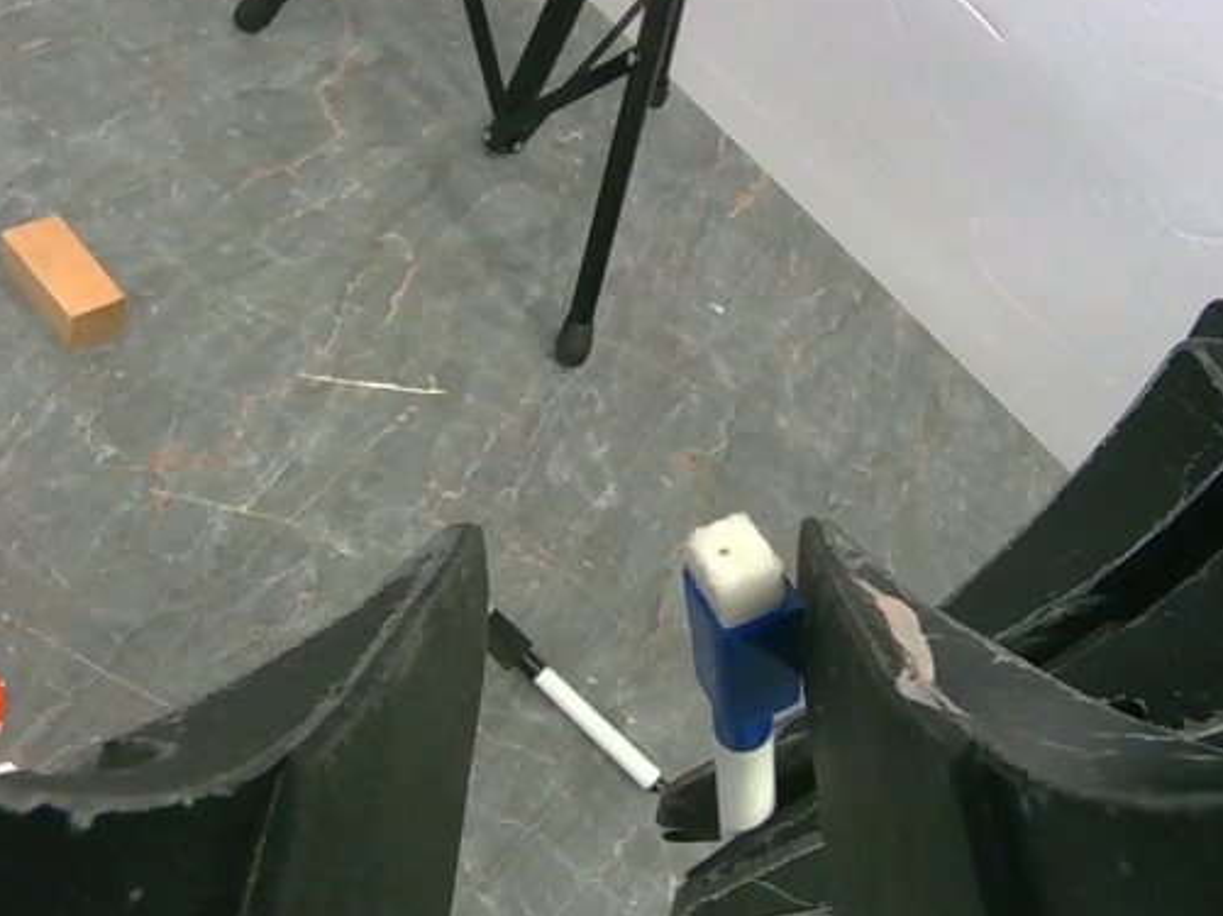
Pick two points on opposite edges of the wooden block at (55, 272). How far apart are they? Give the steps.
Real size ≈ 5.7 cm
Edges: (20, 227), (108, 338)
Size in pixels = √((108 − 20)² + (338 − 227)²) = 142 px
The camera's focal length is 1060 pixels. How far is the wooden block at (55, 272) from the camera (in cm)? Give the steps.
Depth = focal length × real size ÷ size in pixels = 1060 × 5.7 ÷ 142 = 42.5 cm
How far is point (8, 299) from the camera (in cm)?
44.1
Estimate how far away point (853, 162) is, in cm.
75.3
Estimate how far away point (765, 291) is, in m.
0.678
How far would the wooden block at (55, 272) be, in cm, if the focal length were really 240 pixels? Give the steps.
Depth = focal length × real size ÷ size in pixels = 240 × 5.7 ÷ 142 = 9.6 cm
